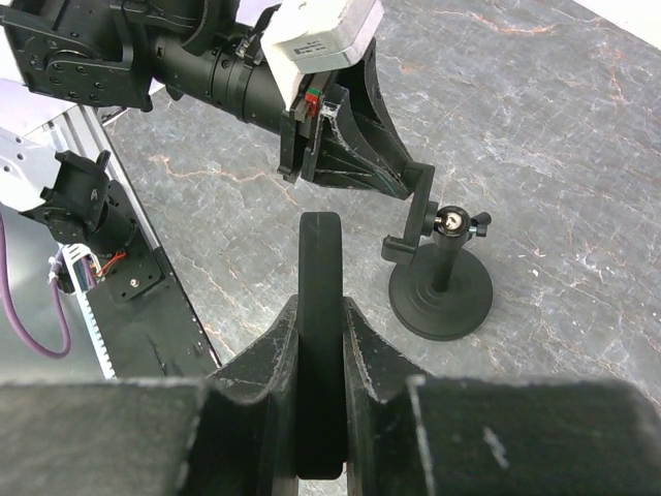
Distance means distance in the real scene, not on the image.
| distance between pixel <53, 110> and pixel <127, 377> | 508 millimeters |
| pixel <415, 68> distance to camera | 600 millimeters |
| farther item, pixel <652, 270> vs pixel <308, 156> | Pixel <652, 270> |
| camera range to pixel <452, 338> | 425 millimeters |
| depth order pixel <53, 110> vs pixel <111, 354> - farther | Pixel <53, 110> |
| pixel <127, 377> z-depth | 478 millimeters |
